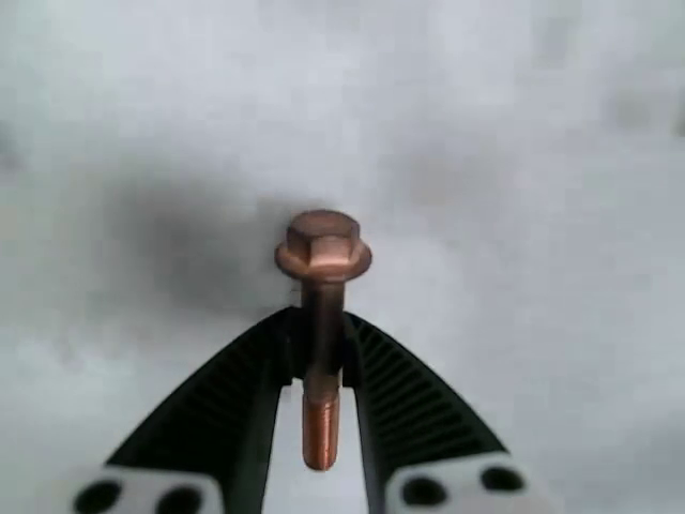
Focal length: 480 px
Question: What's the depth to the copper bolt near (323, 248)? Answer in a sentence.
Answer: The estimated depth of the copper bolt near (323, 248) from the camera is 108 mm.

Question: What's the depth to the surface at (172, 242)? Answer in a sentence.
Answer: The estimated depth of the surface at (172, 242) from the camera is 118 mm.

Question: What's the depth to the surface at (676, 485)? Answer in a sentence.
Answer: The estimated depth of the surface at (676, 485) from the camera is 207 mm.

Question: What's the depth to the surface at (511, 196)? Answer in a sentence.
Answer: The estimated depth of the surface at (511, 196) from the camera is 115 mm.

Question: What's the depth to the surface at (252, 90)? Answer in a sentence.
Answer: The estimated depth of the surface at (252, 90) from the camera is 97 mm.

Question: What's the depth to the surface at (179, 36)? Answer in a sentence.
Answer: The estimated depth of the surface at (179, 36) from the camera is 91 mm.

